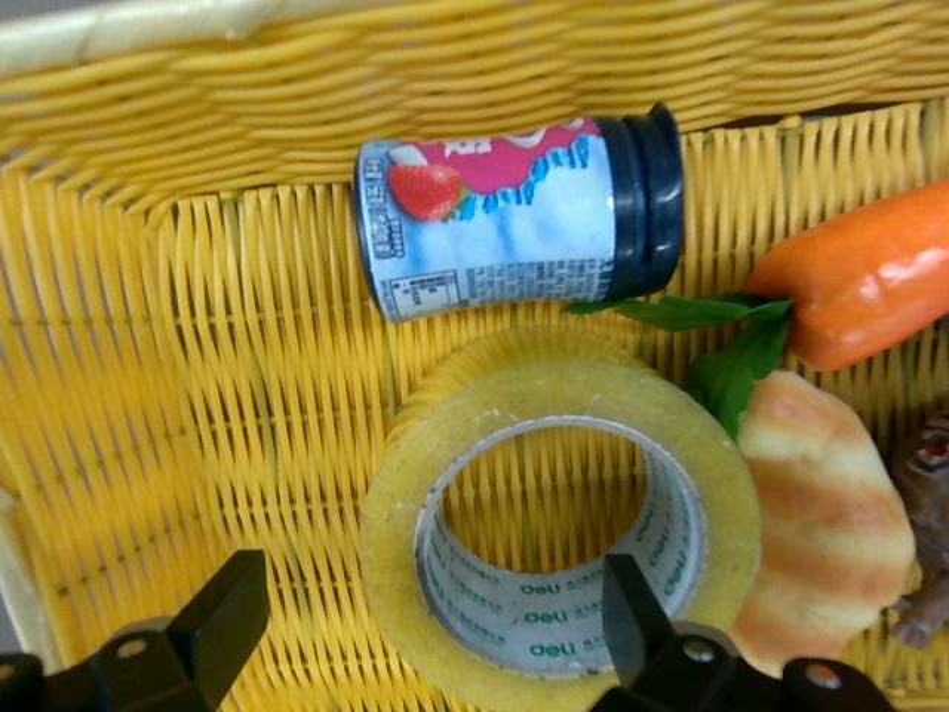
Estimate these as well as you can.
Of the yellow woven tray and the orange carrot, which lies nearer to the camera? -> the yellow woven tray
The small strawberry-label bottle, length end to end? -> roughly 8cm
Give your best guess for how wide the small strawberry-label bottle is. -> roughly 4cm
